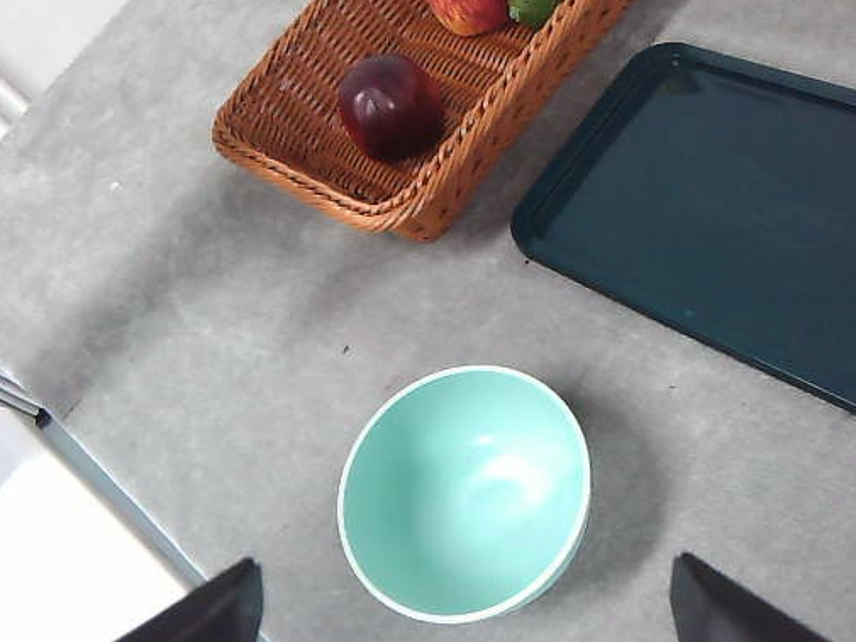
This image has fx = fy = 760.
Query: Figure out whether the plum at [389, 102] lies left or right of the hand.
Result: left
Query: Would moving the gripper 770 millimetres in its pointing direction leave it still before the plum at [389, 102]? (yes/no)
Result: no
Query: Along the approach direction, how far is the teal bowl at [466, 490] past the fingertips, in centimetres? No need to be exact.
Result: 24 centimetres
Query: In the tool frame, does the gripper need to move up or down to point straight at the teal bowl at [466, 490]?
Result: down
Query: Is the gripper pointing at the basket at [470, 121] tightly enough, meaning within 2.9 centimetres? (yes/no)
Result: no
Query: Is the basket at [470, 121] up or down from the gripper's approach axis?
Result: up
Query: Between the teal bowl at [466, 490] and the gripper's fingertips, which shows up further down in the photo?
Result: the gripper's fingertips
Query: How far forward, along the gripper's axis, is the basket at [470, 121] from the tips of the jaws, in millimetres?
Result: 344 millimetres
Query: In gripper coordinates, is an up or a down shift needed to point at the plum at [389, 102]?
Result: up
